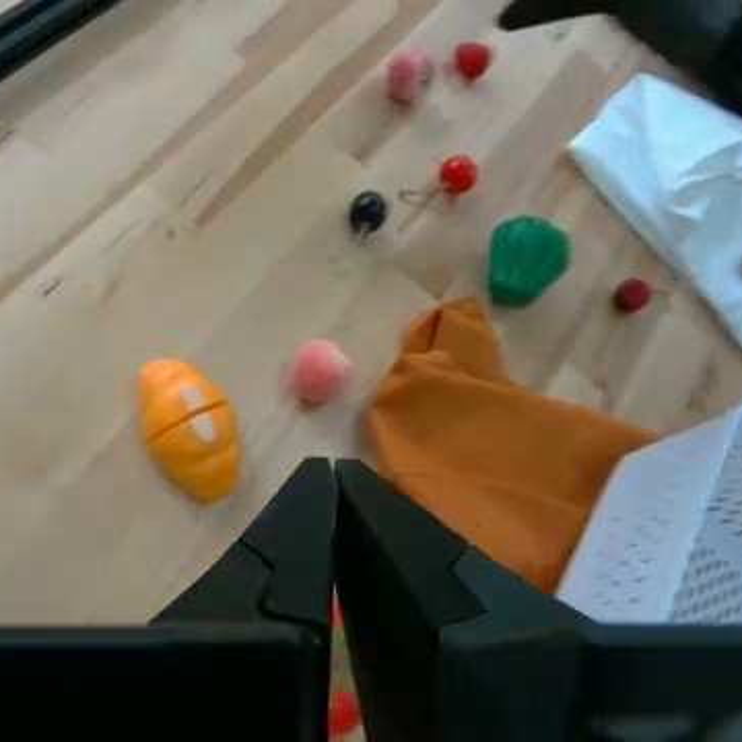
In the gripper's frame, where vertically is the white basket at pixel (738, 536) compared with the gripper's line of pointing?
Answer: 0.174m down
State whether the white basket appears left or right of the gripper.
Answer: right
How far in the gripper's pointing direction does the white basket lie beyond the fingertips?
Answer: 0.251m
